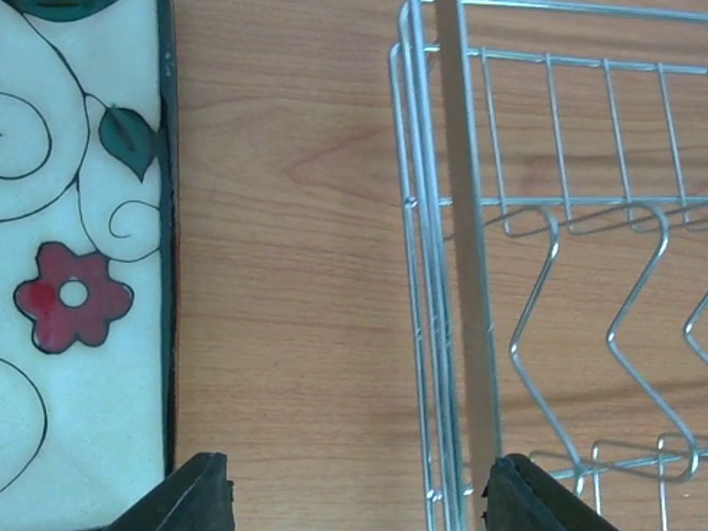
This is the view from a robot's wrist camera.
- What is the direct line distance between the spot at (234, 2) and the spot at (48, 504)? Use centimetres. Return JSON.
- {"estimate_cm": 20.1}
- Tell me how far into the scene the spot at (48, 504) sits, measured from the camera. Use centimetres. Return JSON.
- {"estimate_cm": 17.8}
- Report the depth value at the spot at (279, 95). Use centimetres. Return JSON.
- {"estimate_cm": 23.5}
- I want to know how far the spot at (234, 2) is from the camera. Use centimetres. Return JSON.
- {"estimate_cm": 23.5}
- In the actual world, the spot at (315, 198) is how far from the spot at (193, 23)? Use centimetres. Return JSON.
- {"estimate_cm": 8.5}
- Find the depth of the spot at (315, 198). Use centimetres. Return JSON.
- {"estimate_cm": 23.3}
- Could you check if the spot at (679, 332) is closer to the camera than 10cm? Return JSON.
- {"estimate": false}
